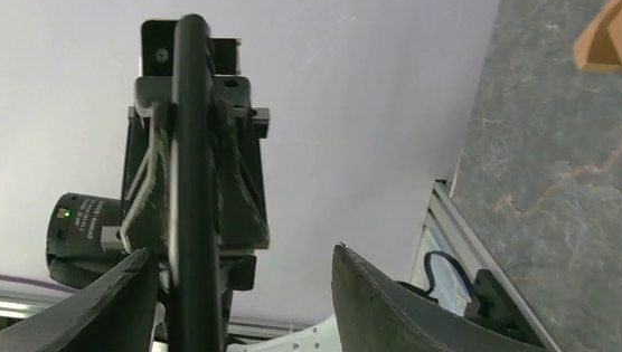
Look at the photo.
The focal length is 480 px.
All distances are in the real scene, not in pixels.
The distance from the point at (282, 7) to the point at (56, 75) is 32.5 centimetres.
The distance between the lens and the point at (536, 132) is 47.4 centimetres.
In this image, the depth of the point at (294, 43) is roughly 64.1 centimetres.
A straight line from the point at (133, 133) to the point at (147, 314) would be 13.2 centimetres long.
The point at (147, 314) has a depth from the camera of 12.3 centimetres.
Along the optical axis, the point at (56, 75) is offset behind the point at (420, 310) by 54.5 centimetres.
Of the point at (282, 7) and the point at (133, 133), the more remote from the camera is the point at (282, 7).
